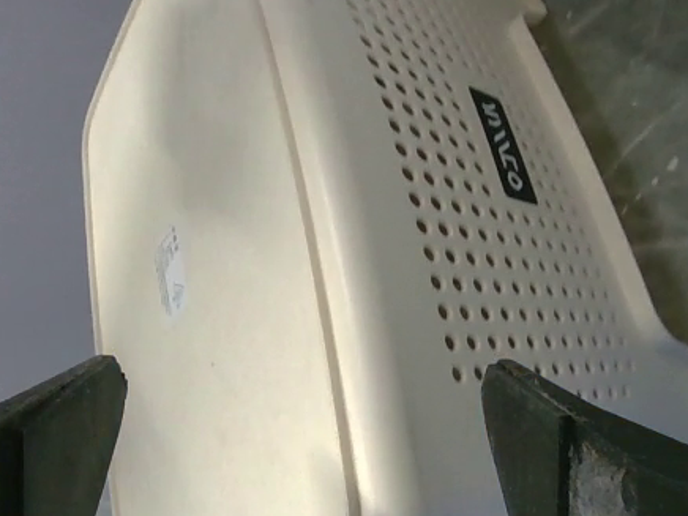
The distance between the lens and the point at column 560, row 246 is 0.247 m.
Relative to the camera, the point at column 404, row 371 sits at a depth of 0.178 m.
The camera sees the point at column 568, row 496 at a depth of 0.101 m.
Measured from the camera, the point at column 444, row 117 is 0.241 m away.
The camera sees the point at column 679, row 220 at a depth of 0.299 m.
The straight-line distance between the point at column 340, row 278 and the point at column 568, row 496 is 0.098 m.
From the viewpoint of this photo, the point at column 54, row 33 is 0.529 m away.
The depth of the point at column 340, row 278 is 0.184 m.
